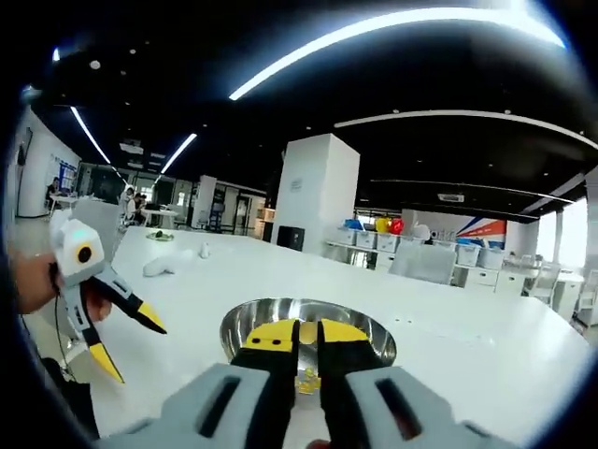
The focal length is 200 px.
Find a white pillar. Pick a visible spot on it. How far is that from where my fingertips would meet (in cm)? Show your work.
Where the fingertips would meet: at (324, 305), depth: about 12.8 cm
White pillar: at (320, 168), depth: about 300.6 cm
Ahead = object depth - fingertip depth = 300.6 - 12.8 = 287.8 cm
Right of the fingertips: about 19.6 cm
Down from the fingertips: about -93.6 cm
Straight-line distance = sqrt(ahead^2 + right^2 + down^2) = sqrt(287.8^2 + 19.6^2 + (-93.6)^2) = 303.3 cm
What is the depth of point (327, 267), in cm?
103.1
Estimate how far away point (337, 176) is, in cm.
315.7
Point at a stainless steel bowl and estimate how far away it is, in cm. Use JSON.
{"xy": [258, 312], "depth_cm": 25.2}
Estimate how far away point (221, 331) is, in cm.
17.1
